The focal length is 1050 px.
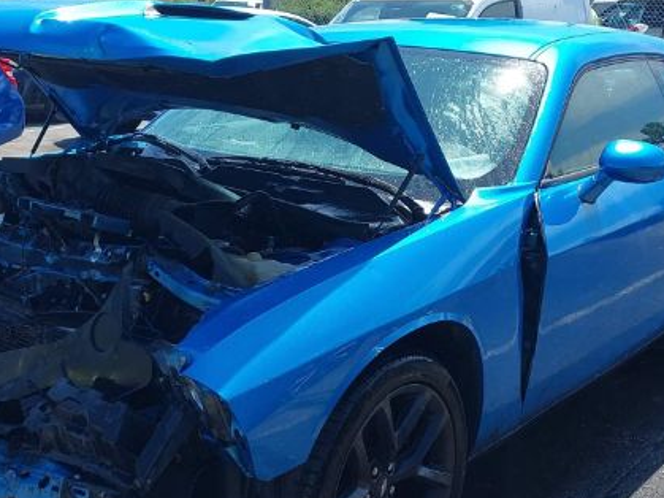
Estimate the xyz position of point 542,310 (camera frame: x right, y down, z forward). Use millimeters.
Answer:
(700, 203, 3517)

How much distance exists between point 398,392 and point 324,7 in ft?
59.8

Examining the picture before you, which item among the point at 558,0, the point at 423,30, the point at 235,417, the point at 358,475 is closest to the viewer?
the point at 235,417

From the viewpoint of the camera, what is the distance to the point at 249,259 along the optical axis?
2.96m

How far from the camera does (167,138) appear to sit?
4305mm

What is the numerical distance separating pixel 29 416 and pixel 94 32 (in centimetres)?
105

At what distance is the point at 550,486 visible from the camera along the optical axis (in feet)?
13.2

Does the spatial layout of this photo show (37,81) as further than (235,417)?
Yes

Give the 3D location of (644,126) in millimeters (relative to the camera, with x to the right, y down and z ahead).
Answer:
(1305, -514, 4441)

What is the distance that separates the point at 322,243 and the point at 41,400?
3.15 feet

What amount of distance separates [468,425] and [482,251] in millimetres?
569

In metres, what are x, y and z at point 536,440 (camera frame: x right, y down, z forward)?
(0.85, 0.80, 4.42)

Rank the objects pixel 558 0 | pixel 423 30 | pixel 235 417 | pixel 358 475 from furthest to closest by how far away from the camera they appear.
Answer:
pixel 558 0
pixel 423 30
pixel 358 475
pixel 235 417

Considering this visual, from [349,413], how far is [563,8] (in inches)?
437

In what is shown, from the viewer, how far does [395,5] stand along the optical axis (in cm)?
1180

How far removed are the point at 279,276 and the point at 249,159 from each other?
117 cm

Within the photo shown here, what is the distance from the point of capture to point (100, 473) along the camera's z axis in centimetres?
271

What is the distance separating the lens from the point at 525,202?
3.50 meters

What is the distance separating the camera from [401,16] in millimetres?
11600

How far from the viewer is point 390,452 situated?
2997 mm

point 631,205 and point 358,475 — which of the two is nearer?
point 358,475

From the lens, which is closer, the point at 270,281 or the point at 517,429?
the point at 270,281

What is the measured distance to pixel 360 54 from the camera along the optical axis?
2.93 m
